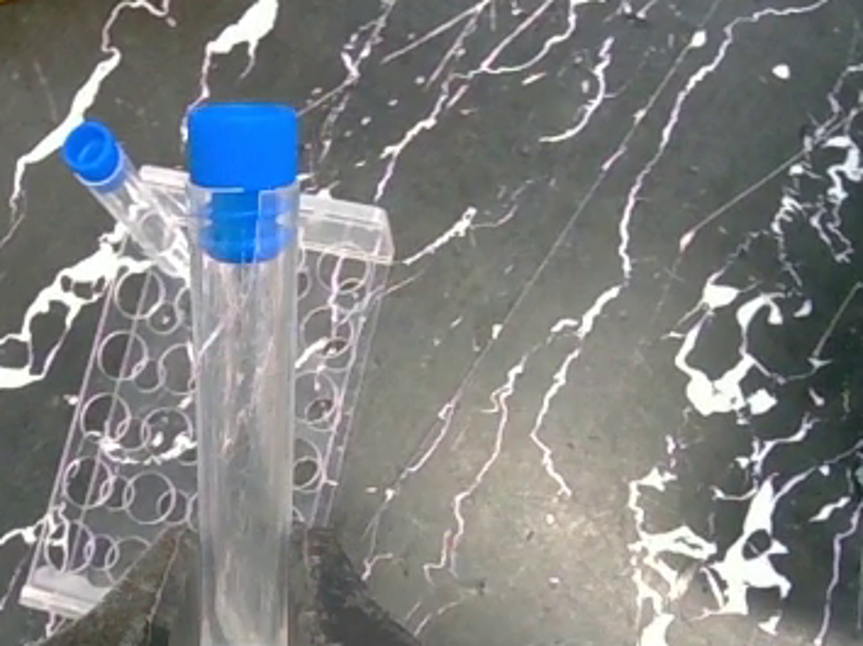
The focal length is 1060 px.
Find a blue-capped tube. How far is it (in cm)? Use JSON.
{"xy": [240, 135], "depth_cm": 11.7}
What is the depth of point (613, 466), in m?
0.31
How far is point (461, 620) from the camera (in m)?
0.31
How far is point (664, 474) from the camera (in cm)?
30.8
